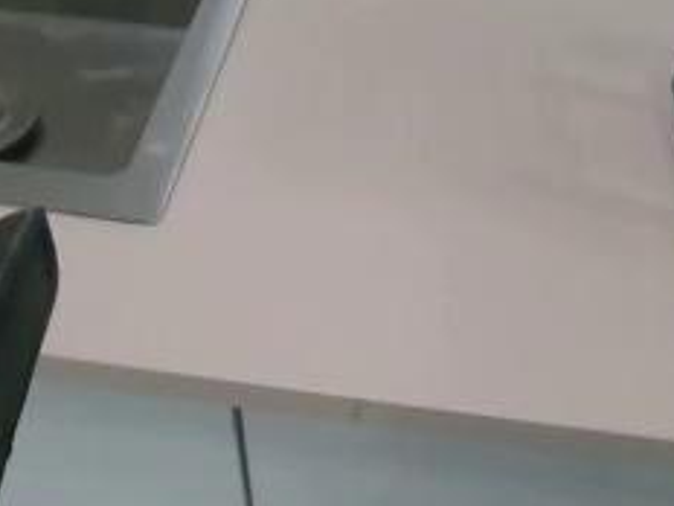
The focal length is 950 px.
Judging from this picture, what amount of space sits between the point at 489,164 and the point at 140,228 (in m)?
0.154

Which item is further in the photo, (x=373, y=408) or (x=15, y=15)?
(x=15, y=15)

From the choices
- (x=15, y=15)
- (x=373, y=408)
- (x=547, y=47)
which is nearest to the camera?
(x=373, y=408)

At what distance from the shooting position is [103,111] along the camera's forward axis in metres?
0.641

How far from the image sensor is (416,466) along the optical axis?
38.0cm

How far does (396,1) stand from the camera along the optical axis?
1.639 feet

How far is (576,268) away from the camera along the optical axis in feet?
1.271

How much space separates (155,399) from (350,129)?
151 millimetres

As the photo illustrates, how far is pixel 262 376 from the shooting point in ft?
1.132

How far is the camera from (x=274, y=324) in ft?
1.183

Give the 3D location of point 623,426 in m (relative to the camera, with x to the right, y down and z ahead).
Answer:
(0.102, 0.062, 0.339)

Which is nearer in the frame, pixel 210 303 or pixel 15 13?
pixel 210 303

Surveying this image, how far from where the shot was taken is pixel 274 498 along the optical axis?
1.387ft

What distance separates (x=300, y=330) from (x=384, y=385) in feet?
0.130

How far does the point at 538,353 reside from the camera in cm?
35.9

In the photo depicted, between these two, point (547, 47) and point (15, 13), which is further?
point (15, 13)

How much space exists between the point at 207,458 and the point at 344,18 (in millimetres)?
231

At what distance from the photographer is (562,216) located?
0.405 m

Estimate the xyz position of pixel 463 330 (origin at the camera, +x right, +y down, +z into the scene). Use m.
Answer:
(0.048, 0.029, 0.363)

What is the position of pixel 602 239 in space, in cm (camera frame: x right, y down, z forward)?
(11.0, -0.6, 39.8)

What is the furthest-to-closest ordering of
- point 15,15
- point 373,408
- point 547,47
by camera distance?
point 15,15 → point 547,47 → point 373,408

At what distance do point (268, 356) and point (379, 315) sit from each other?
0.152ft

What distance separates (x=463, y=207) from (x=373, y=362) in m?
0.090
